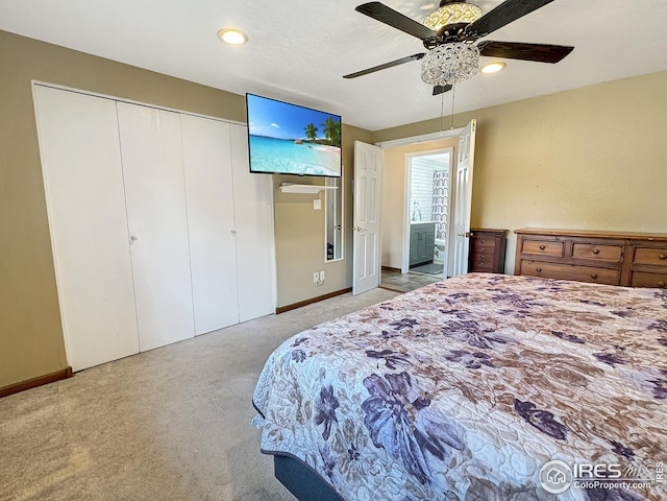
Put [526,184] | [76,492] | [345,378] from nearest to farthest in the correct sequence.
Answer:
[345,378]
[76,492]
[526,184]

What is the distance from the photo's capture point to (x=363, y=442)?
34.6 inches

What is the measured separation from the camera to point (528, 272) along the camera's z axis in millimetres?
2893

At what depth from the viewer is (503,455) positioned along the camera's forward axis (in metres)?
0.65

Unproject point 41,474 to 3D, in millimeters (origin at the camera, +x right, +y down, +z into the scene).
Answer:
(-1391, 1064, 1407)

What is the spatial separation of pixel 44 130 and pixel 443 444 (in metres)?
2.97

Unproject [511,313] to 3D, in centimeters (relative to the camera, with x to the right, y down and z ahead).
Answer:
(87, 31, 145)

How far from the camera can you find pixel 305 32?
1927 millimetres

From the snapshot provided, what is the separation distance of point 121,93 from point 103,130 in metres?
0.34

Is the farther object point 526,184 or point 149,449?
point 526,184

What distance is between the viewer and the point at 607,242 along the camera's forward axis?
2.47 m

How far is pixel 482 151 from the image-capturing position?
11.5ft

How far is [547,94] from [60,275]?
461cm

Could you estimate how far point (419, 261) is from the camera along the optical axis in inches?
237

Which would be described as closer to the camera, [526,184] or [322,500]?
[322,500]

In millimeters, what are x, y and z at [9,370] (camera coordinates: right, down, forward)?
(-2212, 816, 2021)

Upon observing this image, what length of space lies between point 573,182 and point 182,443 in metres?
3.88

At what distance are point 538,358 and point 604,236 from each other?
218cm

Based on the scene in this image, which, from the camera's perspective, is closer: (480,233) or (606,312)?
(606,312)

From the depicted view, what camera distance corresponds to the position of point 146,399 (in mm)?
1969

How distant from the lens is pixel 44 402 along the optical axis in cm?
194

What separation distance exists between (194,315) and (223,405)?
4.10ft

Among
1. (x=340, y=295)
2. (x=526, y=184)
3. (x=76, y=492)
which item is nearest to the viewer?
(x=76, y=492)
